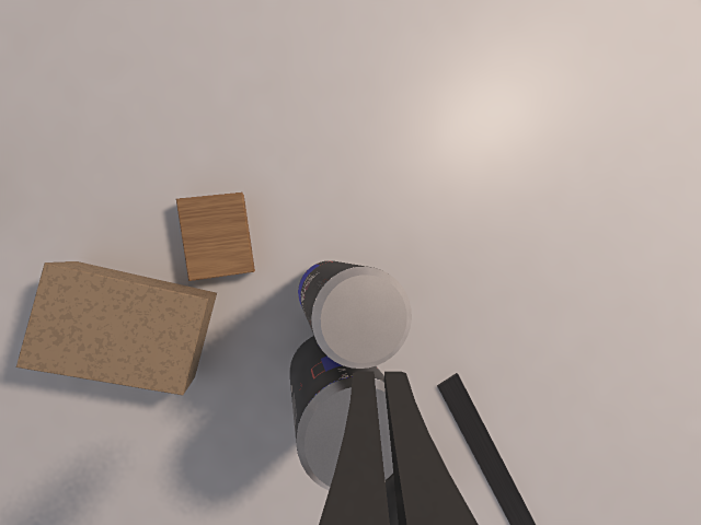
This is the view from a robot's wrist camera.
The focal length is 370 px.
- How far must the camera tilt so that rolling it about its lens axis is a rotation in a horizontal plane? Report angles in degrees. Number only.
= 11
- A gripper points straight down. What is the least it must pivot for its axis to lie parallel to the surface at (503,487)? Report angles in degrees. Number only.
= 90
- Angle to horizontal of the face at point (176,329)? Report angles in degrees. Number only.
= 0
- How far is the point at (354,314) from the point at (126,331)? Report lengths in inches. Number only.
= 7
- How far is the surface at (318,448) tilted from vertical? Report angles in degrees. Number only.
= 90
